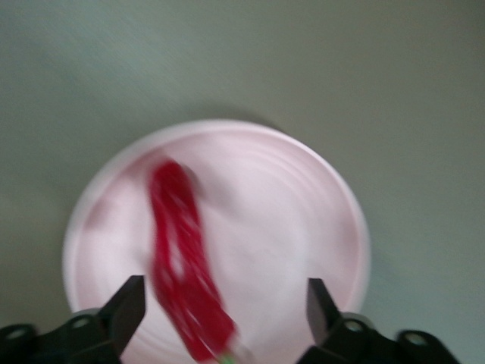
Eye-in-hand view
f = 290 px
**Give me the in-plane correction for aiming the gripper at the chili. Measure in inches. Use signs: + is left and down.**
(1.1, -0.4)

**How far forward until the jaws are level with the chili in inches?**
0.9

**How far are the fingers' ends from the plate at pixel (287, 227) in inches?**
2.7

